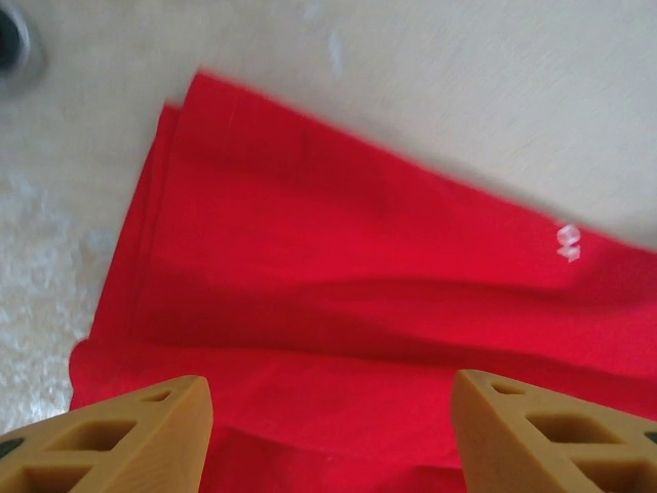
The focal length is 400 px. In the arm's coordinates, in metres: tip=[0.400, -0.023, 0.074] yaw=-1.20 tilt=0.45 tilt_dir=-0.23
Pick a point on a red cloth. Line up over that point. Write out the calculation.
Red cloth: at (298, 267)
Where the gripper would land: (285, 320)
Error right in the picture ≈ 0.005 m
Error up in the picture ≈ 0.021 m
Picture right, in the arm's axes = (cos(yaw), sin(yaw)) = (cos(-1.20), sin(-1.20)) = (0.362, -0.932)
Picture up, in the arm's axes = (-sin(yaw), cos(yaw)) = (0.932, 0.362)
Move = error right × picture right + error up × picture up = 0.005 × (0.362, -0.932) + 0.021 × (0.932, 0.362) = (0.021, 0.003) m
New position = tip + move = (0.400, -0.023) + (0.021, 0.003) = (0.421, -0.020) m
Distance to move = √(0.021² + 0.003²) = 0.021 m
Already lined up (within 0.02 m)? 0.021 ≥ 0.02, so no
